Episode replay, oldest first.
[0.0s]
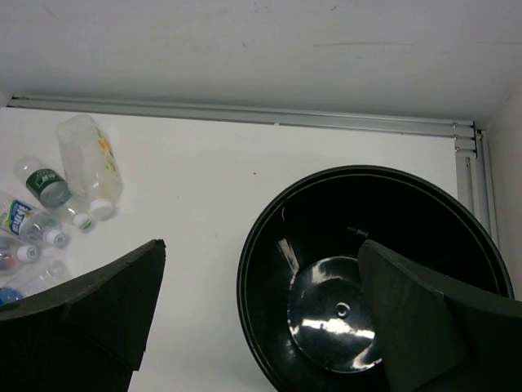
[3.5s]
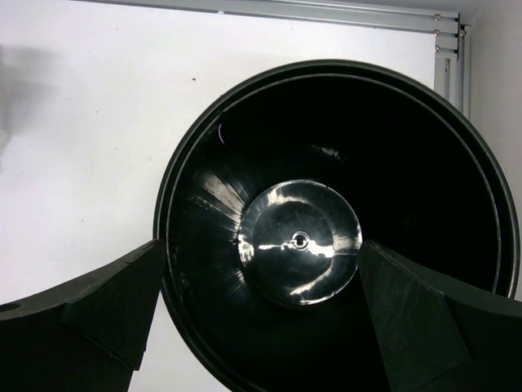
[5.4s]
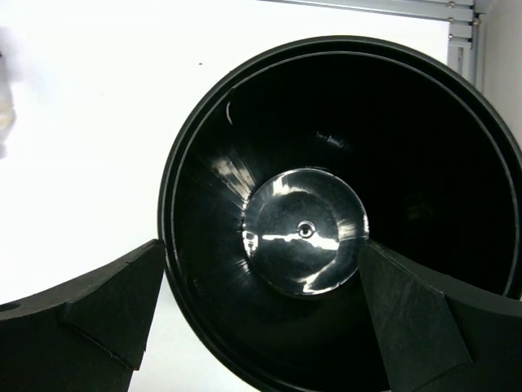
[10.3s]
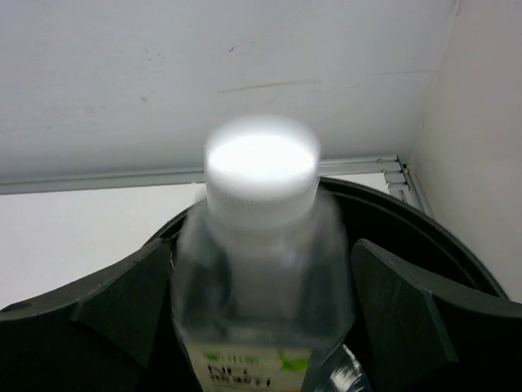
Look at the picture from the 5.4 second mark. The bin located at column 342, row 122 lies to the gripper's right.
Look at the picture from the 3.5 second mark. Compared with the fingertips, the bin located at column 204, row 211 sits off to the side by 5.3 centimetres to the left.
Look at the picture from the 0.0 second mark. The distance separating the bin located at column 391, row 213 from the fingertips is 27.4 centimetres.
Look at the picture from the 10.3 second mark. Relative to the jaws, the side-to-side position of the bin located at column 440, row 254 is 11.5 centimetres to the right.
